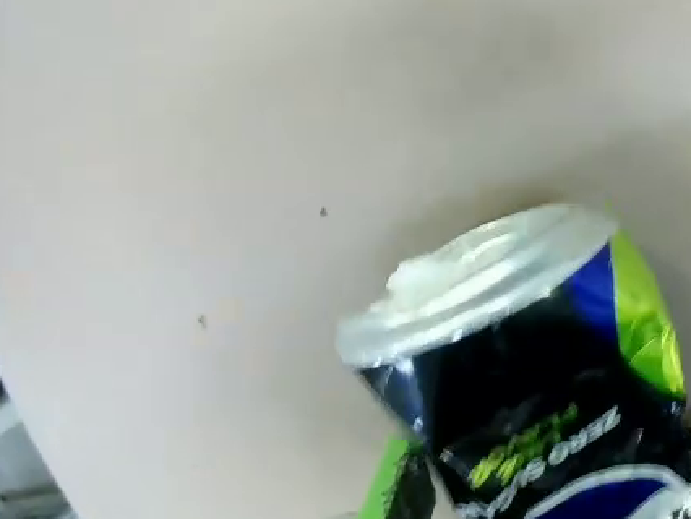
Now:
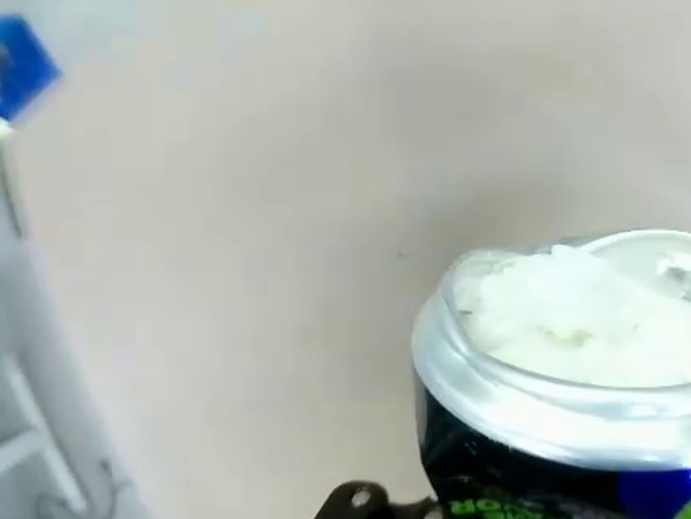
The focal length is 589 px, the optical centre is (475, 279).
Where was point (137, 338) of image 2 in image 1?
[29, 320]
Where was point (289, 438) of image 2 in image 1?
[202, 453]
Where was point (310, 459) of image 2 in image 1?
[229, 481]
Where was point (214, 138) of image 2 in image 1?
[80, 60]
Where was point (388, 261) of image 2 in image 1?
[297, 223]
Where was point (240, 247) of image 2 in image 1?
[116, 205]
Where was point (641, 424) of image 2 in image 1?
moved
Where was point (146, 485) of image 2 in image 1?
[68, 488]
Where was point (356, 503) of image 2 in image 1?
on the gripper
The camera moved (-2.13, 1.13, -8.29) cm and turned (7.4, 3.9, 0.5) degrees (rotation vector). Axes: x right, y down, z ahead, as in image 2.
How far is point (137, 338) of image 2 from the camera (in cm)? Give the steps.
Match in image 1: (29, 320)
Lens distortion: too large to triangulate
Depth by eye ≈ 24.6 cm
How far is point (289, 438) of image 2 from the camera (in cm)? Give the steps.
Match in image 1: (202, 453)
Lens distortion: too large to triangulate
Depth by eye ≈ 24.6 cm
